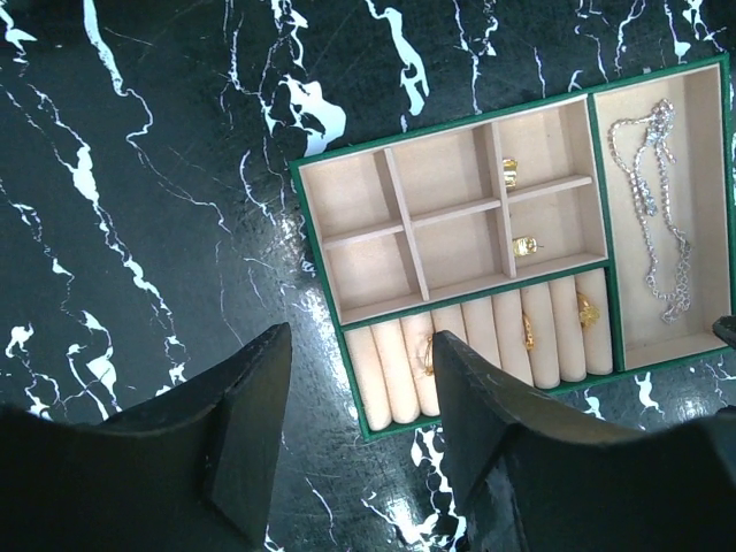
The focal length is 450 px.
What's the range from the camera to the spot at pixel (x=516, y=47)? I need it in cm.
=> 22.7 centimeters, roughly.
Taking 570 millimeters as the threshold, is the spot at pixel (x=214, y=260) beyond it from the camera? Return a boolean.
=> False
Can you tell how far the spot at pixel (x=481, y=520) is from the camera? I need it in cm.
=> I'd say 8.7 centimeters.
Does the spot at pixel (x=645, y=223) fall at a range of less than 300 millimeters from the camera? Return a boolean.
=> True
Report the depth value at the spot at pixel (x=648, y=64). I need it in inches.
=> It's roughly 9.1 inches from the lens.
